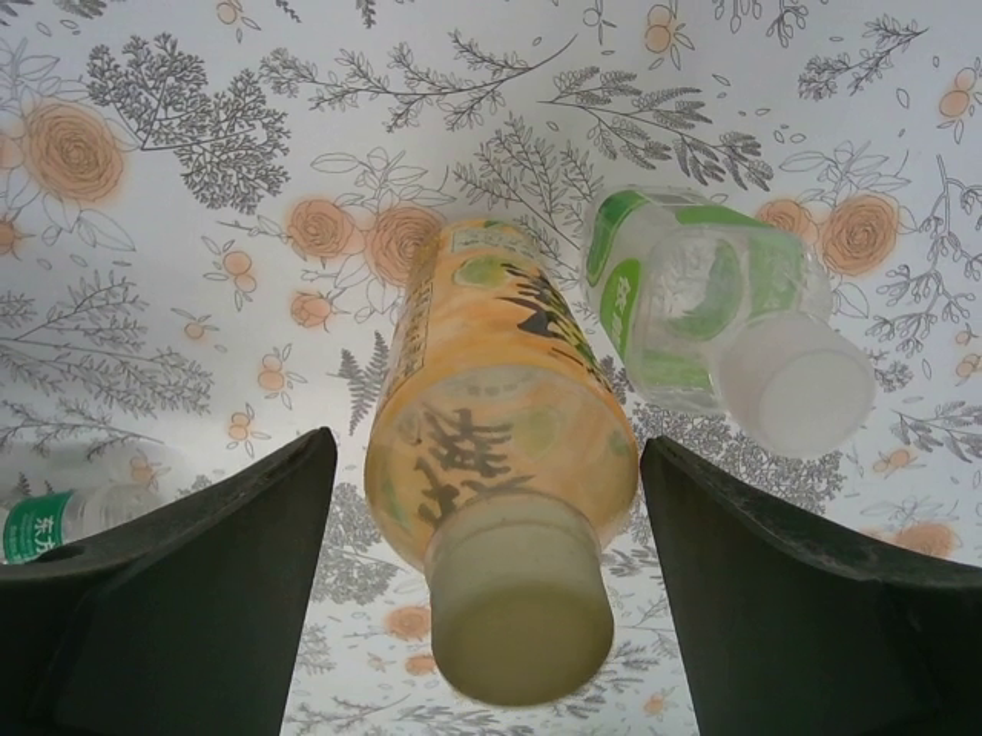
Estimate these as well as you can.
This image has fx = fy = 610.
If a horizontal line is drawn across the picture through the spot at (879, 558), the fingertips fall above it.
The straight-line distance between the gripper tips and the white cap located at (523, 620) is 0.059 m.
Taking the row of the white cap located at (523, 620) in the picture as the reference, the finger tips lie above it.
